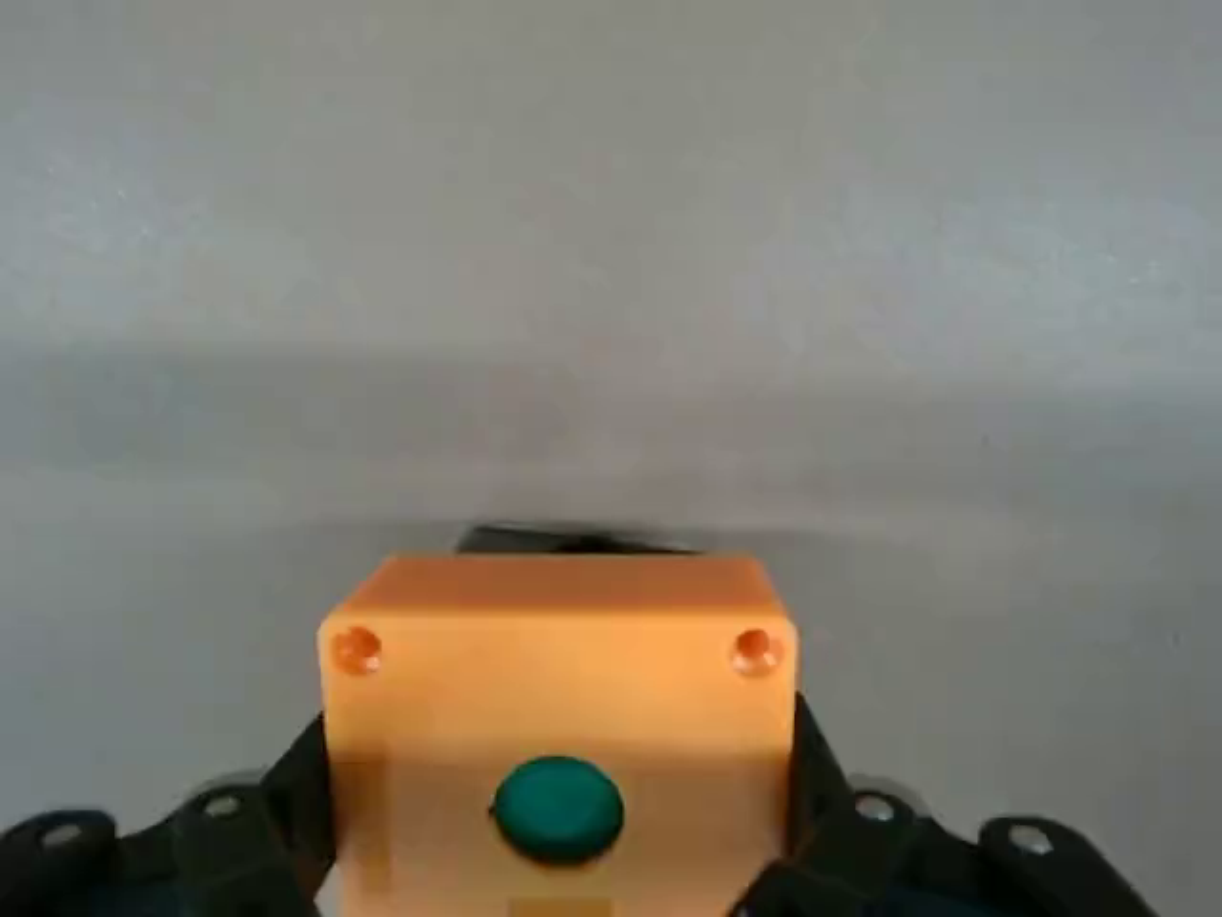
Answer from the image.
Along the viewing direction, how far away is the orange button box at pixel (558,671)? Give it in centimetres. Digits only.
11.7
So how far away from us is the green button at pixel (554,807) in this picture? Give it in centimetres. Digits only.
12.0
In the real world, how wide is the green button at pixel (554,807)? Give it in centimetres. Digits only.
2.2
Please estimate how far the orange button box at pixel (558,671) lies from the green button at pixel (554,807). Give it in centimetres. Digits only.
2.4
